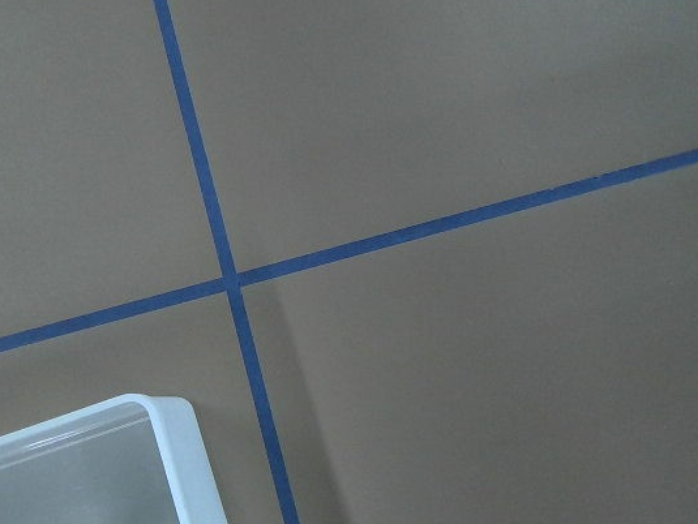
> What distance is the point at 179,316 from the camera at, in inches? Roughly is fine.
16 inches
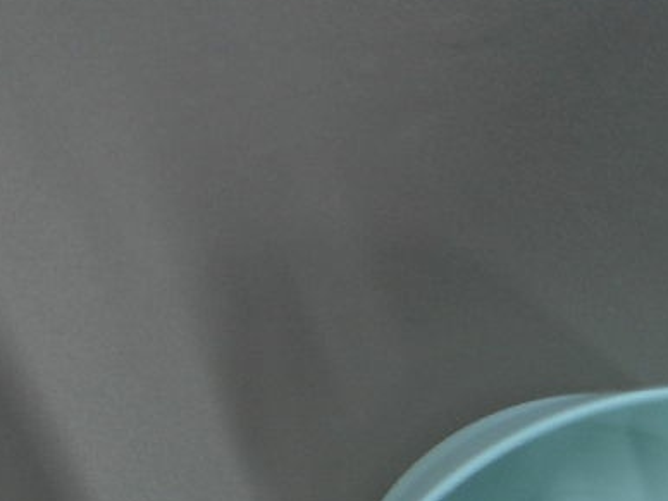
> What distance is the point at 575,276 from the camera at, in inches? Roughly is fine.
6 inches
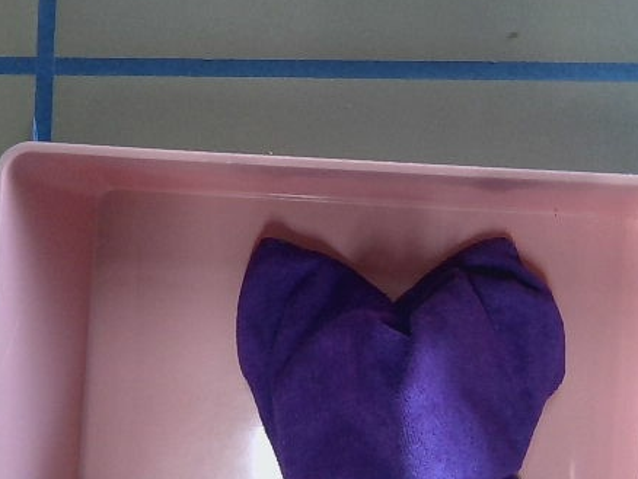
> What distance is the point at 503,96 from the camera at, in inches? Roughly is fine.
15 inches
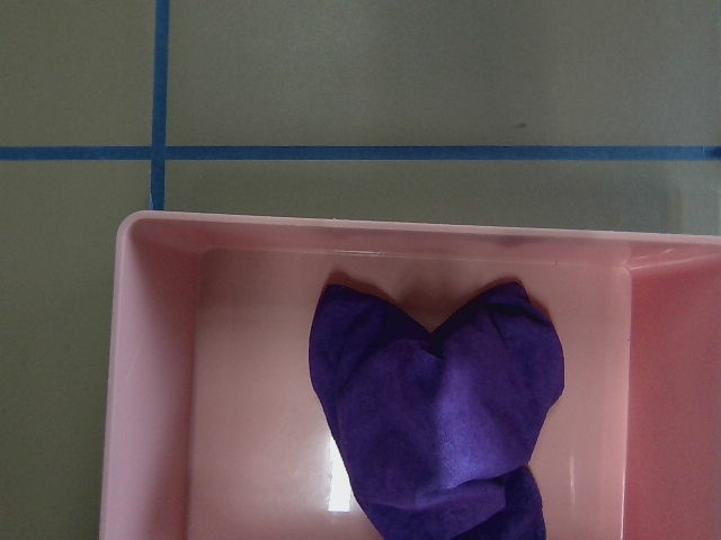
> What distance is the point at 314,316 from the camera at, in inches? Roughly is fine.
14 inches
